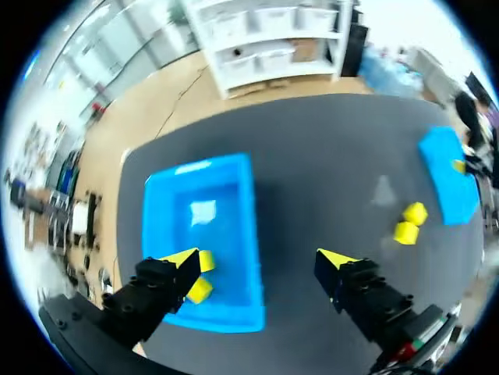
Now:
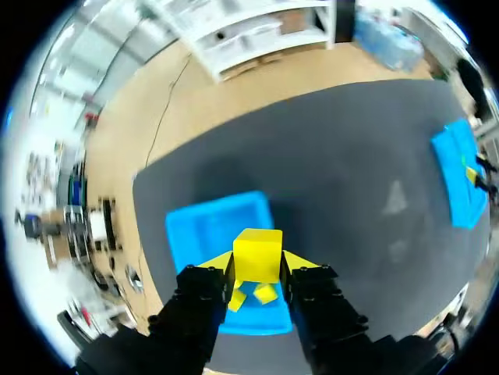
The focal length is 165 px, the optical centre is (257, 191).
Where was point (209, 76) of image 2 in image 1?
[217, 90]
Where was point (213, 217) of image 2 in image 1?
[195, 193]
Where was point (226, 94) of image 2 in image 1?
hidden
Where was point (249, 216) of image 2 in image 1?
[231, 196]
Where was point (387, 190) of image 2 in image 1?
[376, 185]
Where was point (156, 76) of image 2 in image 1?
[168, 83]
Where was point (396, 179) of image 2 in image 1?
[383, 174]
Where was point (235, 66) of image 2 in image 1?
[243, 86]
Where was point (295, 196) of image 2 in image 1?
[280, 179]
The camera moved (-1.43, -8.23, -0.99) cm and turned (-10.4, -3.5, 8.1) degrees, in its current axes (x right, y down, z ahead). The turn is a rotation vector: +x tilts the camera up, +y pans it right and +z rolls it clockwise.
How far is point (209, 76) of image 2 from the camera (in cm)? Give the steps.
Match in image 1: (217, 90)
Lens distortion: too large to triangulate
Estimated depth ~ 122.1 cm
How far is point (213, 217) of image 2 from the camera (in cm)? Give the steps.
Match in image 1: (195, 193)
Lens distortion: small
Without the rotation = (195, 193) rotated by (10.4, 3.5, -8.1) degrees = (204, 171)
Shift in y = 171 - 217 = -46 px
Pixels from centre = 171 - 191 = -20 px
Depth = (focal length * move down - pixels from centre * move ahead) / shift = (165 * (-8.23) - (-20) * (-0.99)) / (-46) = (-1357.95 - 19.8) / (-46) = -1377.75 / (-46) = 30.0 cm
